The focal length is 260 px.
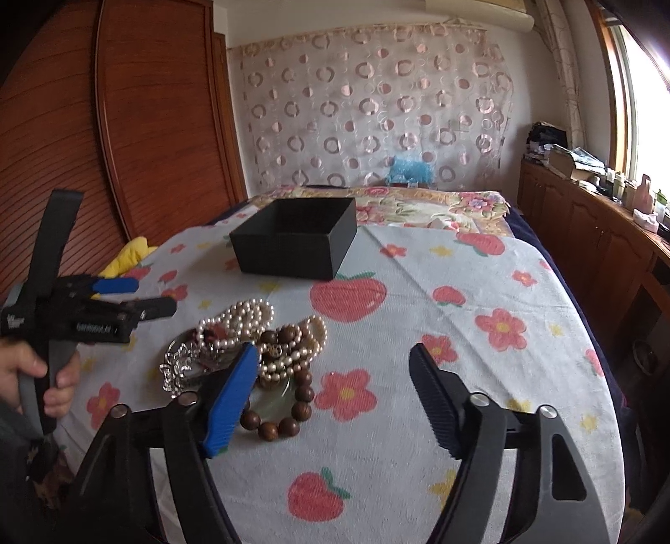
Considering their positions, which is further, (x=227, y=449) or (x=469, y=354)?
(x=469, y=354)

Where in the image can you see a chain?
(178,368)

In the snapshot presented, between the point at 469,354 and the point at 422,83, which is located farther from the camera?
the point at 422,83

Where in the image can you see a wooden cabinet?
(594, 234)

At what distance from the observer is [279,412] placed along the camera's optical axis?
16.4 centimetres

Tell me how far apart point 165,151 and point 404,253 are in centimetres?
110.3

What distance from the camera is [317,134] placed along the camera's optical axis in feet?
6.251

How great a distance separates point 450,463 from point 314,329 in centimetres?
15.7

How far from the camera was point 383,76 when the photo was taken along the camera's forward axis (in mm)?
1499

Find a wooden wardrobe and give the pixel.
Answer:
(126,125)

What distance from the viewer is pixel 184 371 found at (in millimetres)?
187

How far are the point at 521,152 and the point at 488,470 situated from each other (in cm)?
239.1

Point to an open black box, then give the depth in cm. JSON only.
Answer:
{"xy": [295, 241], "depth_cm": 26.8}

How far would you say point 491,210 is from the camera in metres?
1.088

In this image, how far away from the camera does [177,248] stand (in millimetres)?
423

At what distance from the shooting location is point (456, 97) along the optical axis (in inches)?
56.48

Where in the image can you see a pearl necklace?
(238,320)

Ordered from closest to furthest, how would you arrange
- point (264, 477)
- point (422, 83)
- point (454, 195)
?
1. point (264, 477)
2. point (454, 195)
3. point (422, 83)

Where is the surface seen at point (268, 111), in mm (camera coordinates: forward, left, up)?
(1840, 572, 1488)

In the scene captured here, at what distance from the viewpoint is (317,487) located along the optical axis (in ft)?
0.387

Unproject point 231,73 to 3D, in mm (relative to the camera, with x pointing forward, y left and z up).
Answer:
(1632, 929, 1902)

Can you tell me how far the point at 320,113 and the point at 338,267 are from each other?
2019 mm
